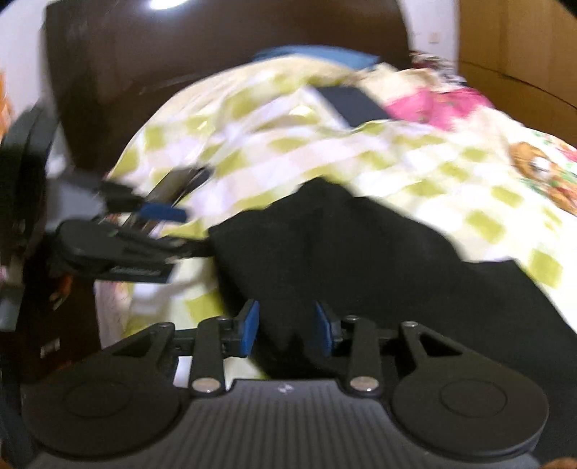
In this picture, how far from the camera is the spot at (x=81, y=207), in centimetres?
around 15.4 cm
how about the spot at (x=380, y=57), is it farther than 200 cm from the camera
no
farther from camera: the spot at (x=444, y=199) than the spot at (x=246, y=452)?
yes
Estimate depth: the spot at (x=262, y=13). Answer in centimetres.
around 61.9 cm
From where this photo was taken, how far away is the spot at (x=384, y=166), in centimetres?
around 41.0 cm
